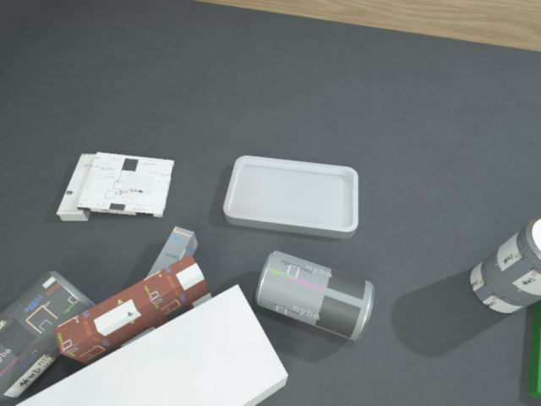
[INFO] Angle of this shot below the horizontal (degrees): 55
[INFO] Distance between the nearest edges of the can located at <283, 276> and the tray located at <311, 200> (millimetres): 53
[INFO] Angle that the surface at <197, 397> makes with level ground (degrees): 0
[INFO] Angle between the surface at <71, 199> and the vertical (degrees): 90
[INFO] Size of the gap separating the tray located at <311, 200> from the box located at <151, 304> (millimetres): 98
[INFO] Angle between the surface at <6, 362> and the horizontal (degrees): 39
